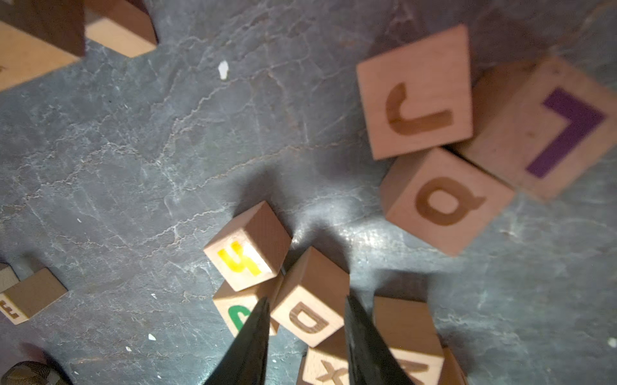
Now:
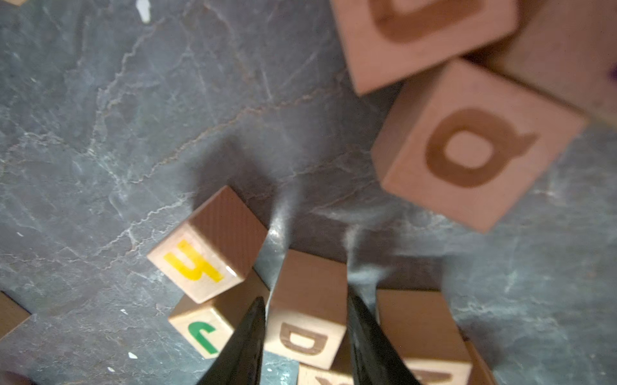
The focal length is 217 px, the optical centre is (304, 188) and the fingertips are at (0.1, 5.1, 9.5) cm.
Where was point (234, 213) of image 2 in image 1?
[271, 223]
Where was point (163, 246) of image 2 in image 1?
[219, 243]
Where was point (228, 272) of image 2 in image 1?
[265, 268]
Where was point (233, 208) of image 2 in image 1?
[271, 219]
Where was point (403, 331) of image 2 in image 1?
[392, 330]
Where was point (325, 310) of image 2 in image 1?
[329, 298]
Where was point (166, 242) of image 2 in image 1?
[222, 240]
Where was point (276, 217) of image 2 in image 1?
[299, 228]
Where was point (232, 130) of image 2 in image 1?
[274, 160]
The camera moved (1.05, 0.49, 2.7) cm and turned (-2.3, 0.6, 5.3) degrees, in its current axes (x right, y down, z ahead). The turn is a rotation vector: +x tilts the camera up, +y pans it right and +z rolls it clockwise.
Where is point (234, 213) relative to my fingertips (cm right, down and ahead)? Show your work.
In image 1: (271, 223)
Lens distortion: small
Without the rotation = (271, 223) rotated by (2.3, -0.6, -5.3) degrees = (272, 217)
Shift in x = 272 - 234 = 38 px
Pixels from centre = 272 - 304 = -32 px
Depth = (focal length * move right - pixels from centre * move ahead) / shift = (217 * 1.05 - (-32) * 2.7) / 38 = (227.85 - (-86.4)) / 38 = 314.25 / 38 = 8.3 cm
Right of the camera = (x - centre x) * depth / focal length = (234 - 304) * 8.3 / 217 = -2.7 cm
Down from the camera = (y - centre y) * depth / focal length = (213 - 188) * 8.3 / 217 = 1.0 cm
From the fingertips = (right, down, depth) - fingertips = (-2.7, 1.0, 8.3) - (0.1, 5.1, 9.5) = (-2.8, -4.1, -1.2) cm
Between the fingers? no
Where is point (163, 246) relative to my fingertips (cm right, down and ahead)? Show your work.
In image 1: (219, 243)
Lens distortion: small
Without the rotation = (219, 243) rotated by (2.3, -0.6, -5.3) degrees = (222, 242)
Shift in x = 222 - 163 = 59 px
Pixels from centre = 222 - 304 = -82 px
Depth = (focal length * move right - pixels from centre * move ahead) / shift = (217 * 1.05 - (-82) * 2.7) / 59 = (227.85 - (-221.4)) / 59 = 449.25 / 59 = 7.6 cm
Right of the camera = (x - centre x) * depth / focal length = (163 - 304) * 7.6 / 217 = -4.9 cm
Down from the camera = (y - centre y) * depth / focal length = (246 - 188) * 7.6 / 217 = 2.0 cm
From the fingertips = (right, down, depth) - fingertips = (-4.9, 2.0, 7.6) - (0.1, 5.1, 9.5) = (-5.0, -3.1, -1.9) cm
Between the fingers? no
